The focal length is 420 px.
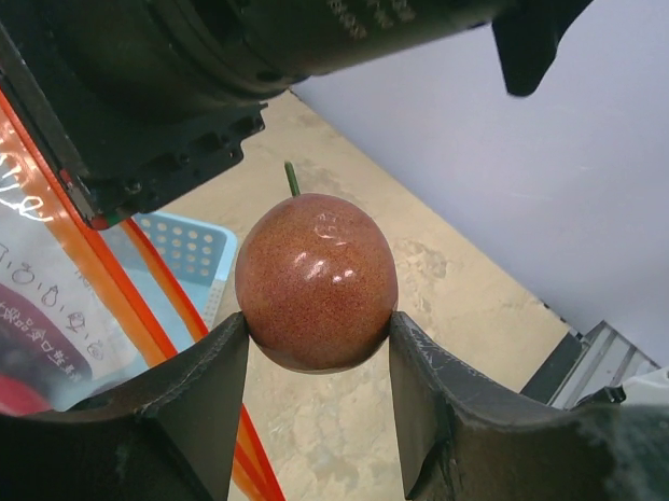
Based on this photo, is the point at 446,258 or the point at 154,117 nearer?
the point at 154,117

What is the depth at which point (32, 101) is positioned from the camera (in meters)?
0.10

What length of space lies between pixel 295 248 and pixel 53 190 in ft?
0.26

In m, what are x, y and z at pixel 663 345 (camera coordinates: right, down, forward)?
(0.440, 0.127, 0.545)

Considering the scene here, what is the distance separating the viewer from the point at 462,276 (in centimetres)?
58.9

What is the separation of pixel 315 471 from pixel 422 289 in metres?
0.27

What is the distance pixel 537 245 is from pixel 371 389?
36.7 centimetres

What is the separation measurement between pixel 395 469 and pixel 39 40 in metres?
0.39

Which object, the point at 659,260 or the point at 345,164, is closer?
the point at 659,260

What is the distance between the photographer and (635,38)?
0.46 m

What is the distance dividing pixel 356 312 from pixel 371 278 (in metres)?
0.01

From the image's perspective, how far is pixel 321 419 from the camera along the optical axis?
1.264 ft

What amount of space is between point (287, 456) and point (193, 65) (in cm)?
33.9

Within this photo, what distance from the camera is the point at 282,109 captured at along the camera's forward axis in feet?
2.56

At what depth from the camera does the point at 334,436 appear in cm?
37.7

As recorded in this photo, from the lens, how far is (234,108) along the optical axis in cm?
15.1

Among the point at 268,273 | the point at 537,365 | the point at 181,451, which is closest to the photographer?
the point at 181,451

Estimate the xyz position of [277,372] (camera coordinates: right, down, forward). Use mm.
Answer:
(-55, 118, 406)

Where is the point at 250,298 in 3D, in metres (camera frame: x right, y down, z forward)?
(-0.026, 0.015, 0.129)

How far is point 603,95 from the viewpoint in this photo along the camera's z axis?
50.2 centimetres

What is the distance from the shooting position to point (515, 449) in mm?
46

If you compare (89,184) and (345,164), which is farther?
(345,164)

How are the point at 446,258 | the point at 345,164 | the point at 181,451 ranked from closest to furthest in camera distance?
the point at 181,451, the point at 446,258, the point at 345,164
